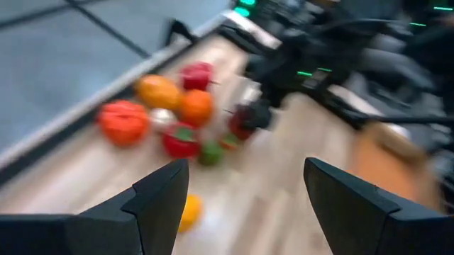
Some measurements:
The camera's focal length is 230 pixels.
Q1. To line up the gripper with the orange pumpkin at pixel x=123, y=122, which way, right or left, should the orange pumpkin be moved in the camera's view?
a) right
b) left
A1. a

Q2. From the wrist camera's view, which side of the orange pumpkin faces toward the gripper: right or left?
a) right
b) left
A2. a

Q3. Splitting the photo into two halves along a vertical line through the gripper, is the red pepper at pixel x=180, y=137 missing from the left or right part?
a) right
b) left
A3. a

